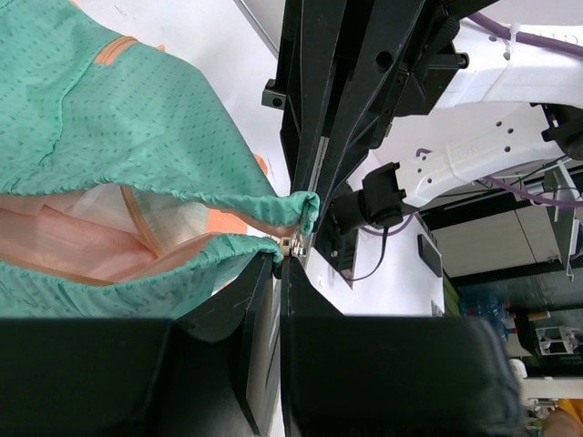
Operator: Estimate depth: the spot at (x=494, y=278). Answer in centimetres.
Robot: Approximately 388.8 centimetres.
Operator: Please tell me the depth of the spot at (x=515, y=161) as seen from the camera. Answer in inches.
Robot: 16.9 inches, roughly.
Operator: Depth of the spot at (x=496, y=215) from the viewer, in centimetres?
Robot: It's about 345.2 centimetres away.
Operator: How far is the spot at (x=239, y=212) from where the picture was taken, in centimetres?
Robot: It's roughly 16.2 centimetres from the lens.
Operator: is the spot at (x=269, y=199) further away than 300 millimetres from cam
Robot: No
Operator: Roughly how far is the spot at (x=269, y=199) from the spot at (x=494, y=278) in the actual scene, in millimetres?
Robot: Somewhere around 4396 millimetres.
